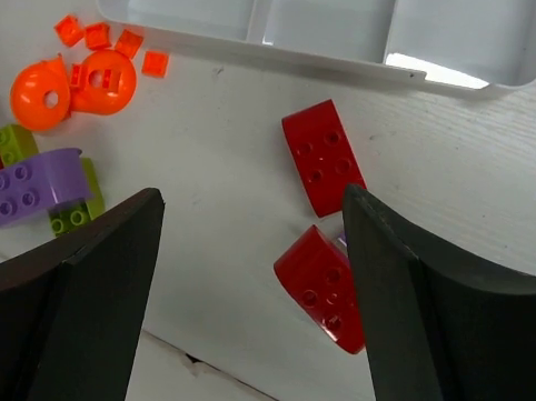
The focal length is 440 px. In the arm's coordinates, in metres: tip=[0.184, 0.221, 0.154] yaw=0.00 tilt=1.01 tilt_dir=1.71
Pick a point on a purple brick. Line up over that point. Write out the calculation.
Purple brick: at (48, 180)
Spot straight below the gripper: (303, 193)
Offset right in the image ≈ -0.140 m
Offset up in the image ≈ 0.008 m
Image right, in the arm's axes = (cos(yaw), sin(yaw)) = (cos(0.00), sin(0.00)) = (1.000, 0.000)
Image up, in the arm's axes = (-sin(yaw), cos(yaw)) = (0.000, 1.000)
Move = offset right · image right + offset up · image up = -0.140 · (1.000, 0.000) + 0.008 · (0.000, 1.000) = (-0.140, 0.008) m
New position = tip + move = (0.184, 0.221) + (-0.140, 0.008) = (0.044, 0.229) m
Distance to move = √((-0.140)² + 0.008²) = 0.140 m
Lined up to begin with (within 0.02 m)? 0.140 ≥ 0.02, so no
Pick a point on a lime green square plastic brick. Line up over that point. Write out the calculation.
Lime green square plastic brick: at (16, 143)
Spot straight below the gripper: (303, 193)
Offset right in the image ≈ -0.194 m
Offset up in the image ≈ 0.035 m
Image right, in the arm's axes = (cos(yaw), sin(yaw)) = (cos(0.00), sin(0.00)) = (1.000, 0.000)
Image up, in the arm's axes = (-sin(yaw), cos(yaw)) = (0.000, 1.000)
Move = offset right · image right + offset up · image up = -0.194 · (1.000, 0.000) + 0.035 · (0.000, 1.000) = (-0.194, 0.035) m
New position = tip + move = (0.184, 0.221) + (-0.194, 0.035) = (-0.010, 0.256) m
Distance to move = √((-0.194)² + 0.035²) = 0.197 m
Lined up to begin with (within 0.02 m)? 0.197 ≥ 0.02, so no
